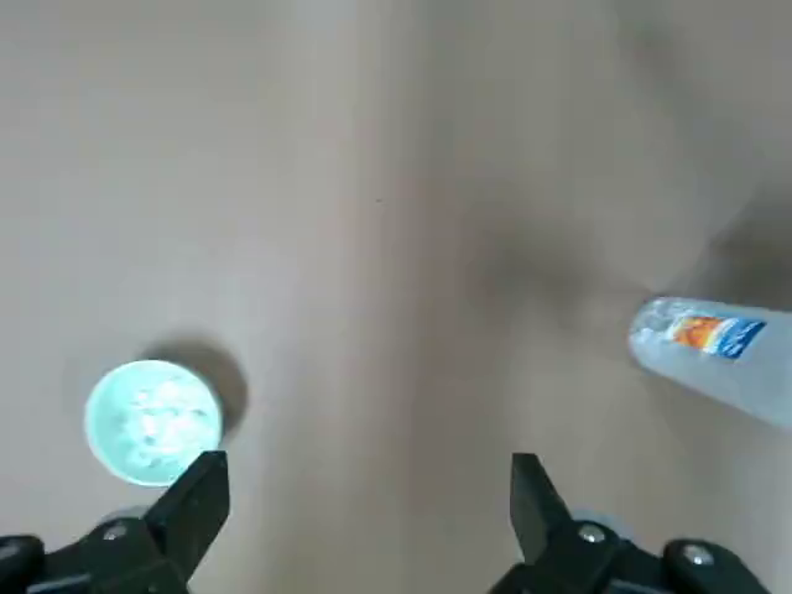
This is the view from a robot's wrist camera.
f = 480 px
The bottle at x=727, y=352 closer than 70 centimeters to the fingertips? Answer yes or no.

Yes

